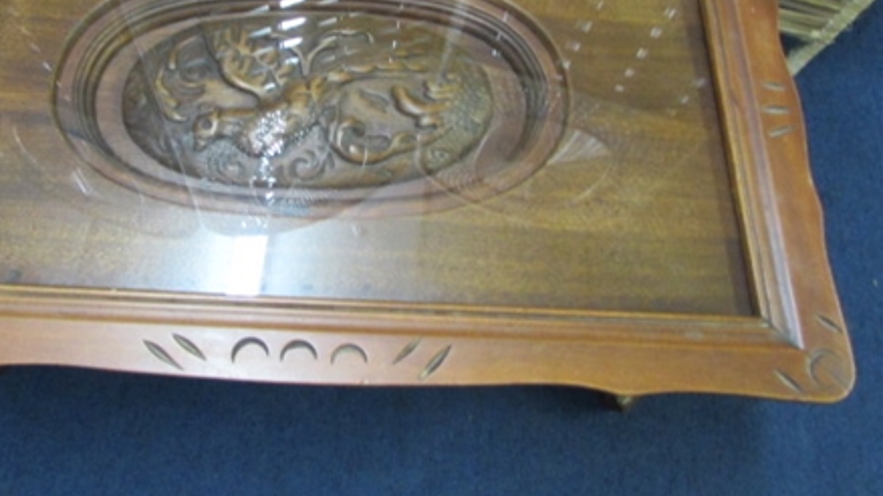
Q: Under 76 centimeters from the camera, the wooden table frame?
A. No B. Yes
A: A
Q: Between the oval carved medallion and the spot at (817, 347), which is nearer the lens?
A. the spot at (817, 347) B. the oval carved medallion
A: A
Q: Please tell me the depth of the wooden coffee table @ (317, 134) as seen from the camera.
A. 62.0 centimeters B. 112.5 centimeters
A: B
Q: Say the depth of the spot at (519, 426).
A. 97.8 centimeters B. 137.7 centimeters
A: B
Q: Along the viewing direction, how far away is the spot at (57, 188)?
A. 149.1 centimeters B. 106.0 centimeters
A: B
